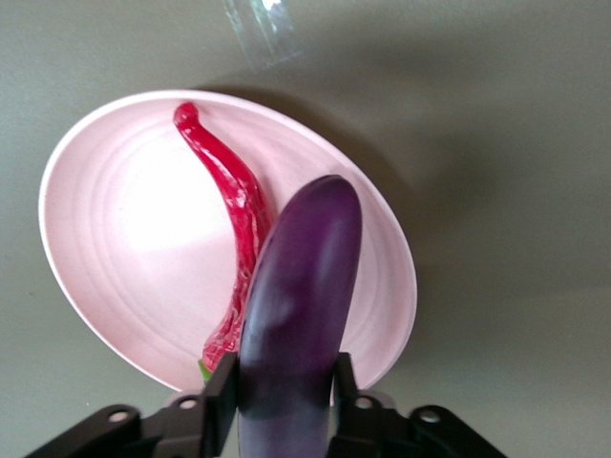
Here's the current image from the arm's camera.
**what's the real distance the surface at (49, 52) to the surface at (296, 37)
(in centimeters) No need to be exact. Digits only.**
12

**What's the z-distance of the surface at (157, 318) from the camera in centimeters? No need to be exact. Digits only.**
23

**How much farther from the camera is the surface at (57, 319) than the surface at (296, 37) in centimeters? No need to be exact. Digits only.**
13

